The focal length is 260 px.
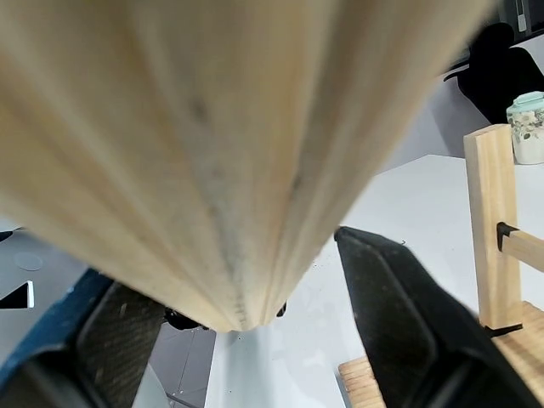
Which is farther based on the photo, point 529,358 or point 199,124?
point 529,358

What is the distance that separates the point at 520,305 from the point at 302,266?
32.9 centimetres

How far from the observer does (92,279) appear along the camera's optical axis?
6.0cm

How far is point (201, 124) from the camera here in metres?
0.057

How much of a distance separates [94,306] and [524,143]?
822 mm

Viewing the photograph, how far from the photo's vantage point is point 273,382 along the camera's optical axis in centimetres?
35.4

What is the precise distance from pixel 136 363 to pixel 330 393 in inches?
12.76

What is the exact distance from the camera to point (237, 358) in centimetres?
41.7

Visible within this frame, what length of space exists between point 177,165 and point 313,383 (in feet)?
1.188

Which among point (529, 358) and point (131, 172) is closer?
point (131, 172)

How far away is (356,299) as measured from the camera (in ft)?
0.259

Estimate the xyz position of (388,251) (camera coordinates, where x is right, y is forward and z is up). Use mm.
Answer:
(31, 66, -8)

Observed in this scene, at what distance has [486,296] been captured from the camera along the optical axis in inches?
10.64

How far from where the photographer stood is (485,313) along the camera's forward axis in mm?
277

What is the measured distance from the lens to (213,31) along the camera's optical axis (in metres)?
0.054

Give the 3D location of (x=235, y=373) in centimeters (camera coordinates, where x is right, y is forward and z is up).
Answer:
(-4.5, 39.2, -23.4)

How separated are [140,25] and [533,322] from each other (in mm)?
407

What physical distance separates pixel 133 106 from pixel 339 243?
6.7 centimetres

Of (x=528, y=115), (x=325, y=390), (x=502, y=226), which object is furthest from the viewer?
(x=528, y=115)

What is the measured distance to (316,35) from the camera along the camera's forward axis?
0.059m

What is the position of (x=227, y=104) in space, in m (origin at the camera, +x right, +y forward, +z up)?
(-0.008, 0.057, 0.025)

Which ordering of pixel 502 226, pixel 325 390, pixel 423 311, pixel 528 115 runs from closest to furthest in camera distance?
pixel 423 311 → pixel 502 226 → pixel 325 390 → pixel 528 115

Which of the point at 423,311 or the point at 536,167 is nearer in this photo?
the point at 423,311
